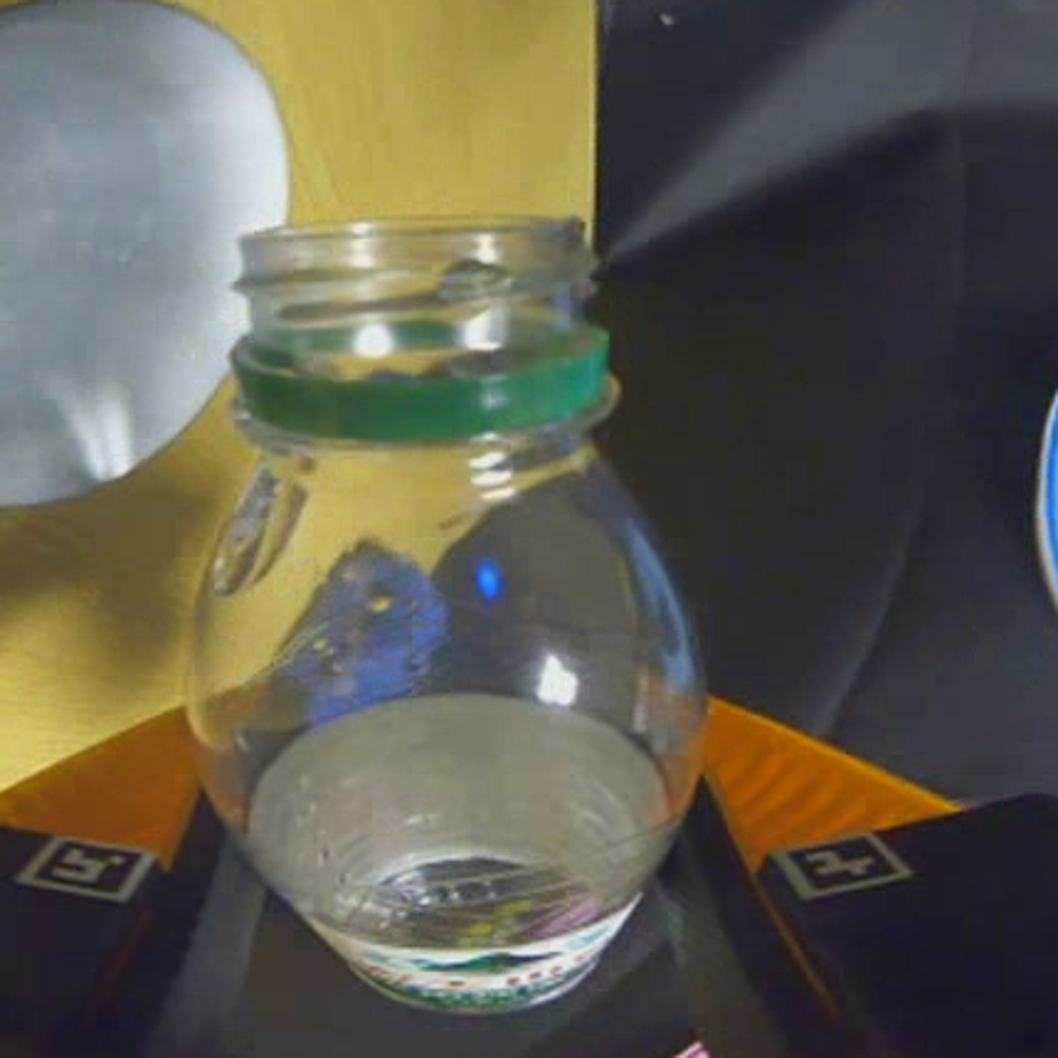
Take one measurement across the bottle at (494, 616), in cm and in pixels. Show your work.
Actual size: about 6.0 cm
Edge pixels: (196, 616), (684, 616)
Size in the image = 684 - 196 = 488 px
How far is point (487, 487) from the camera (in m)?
0.084
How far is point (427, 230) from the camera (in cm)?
7.7
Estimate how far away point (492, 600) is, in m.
0.085
